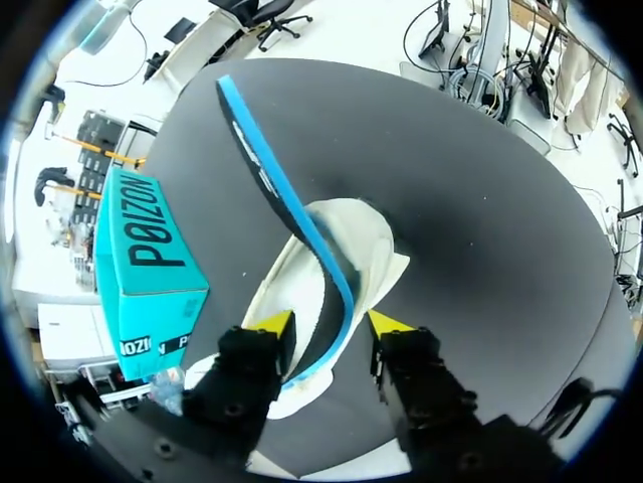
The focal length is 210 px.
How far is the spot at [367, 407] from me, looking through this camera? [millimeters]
196 millimeters from the camera.
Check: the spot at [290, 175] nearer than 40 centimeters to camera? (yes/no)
Yes.
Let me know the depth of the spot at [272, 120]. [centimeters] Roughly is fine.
It's roughly 29 centimeters from the lens.
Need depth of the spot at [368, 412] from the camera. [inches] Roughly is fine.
8 inches or so.
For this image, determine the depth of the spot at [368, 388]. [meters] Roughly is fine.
Depth: 0.20 meters.
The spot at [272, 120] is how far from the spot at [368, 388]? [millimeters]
Estimated: 396 millimeters.
